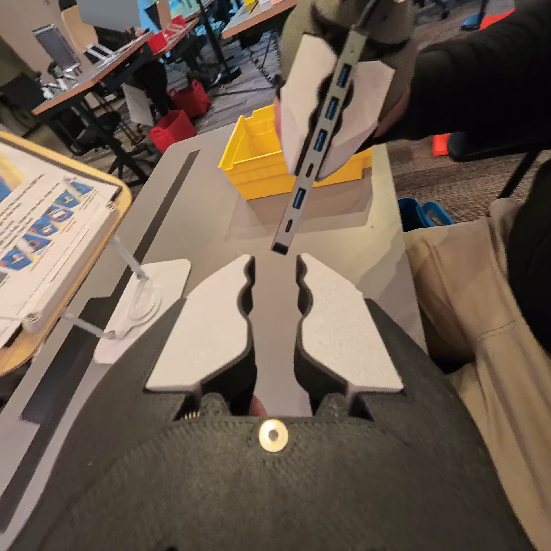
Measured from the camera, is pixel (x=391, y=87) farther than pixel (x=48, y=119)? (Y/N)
N
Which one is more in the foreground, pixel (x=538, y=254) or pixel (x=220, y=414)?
Should be pixel (x=220, y=414).
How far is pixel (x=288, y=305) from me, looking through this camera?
Looks like 37.3 centimeters.
